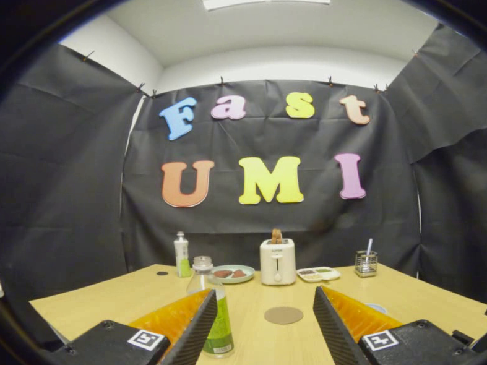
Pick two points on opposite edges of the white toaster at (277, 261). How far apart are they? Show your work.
Real span ~ 11.4 cm
Edges: (260, 262), (294, 261)
Apparent span = sqrt((294 - 260)**2 + (262 - 261)**2) = 34 px
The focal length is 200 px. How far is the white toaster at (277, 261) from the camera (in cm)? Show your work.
Depth = focal length * real span / apparent span = 200 * 11.4 / 34 = 67.1 cm
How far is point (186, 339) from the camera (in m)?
0.07
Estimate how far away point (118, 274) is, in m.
0.78
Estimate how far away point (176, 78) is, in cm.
110.1
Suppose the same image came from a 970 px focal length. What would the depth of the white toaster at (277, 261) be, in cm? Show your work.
Depth = focal length * real span / apparent span = 970 * 11.4 / 34 = 325.2 cm
